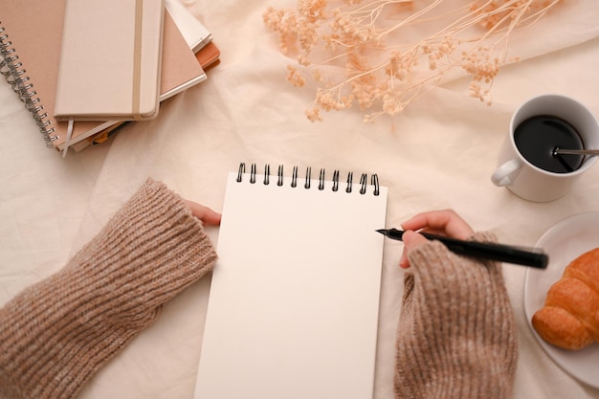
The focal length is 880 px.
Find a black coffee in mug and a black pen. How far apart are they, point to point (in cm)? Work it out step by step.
Black coffee in mug: at (546, 143), depth ≈ 77.8 cm
Black pen: at (480, 250), depth ≈ 72.0 cm
Gap across the image ≈ 11.6 cm
Depth gap = 77.8 − 72.0 = 5.8 cm
Distance = √(gap across the image² + depth gap²) = √(11.6² + 5.8²) = 13.0 cm
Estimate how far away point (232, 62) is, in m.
0.87
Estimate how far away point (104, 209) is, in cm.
82.5
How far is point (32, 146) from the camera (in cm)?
84.7
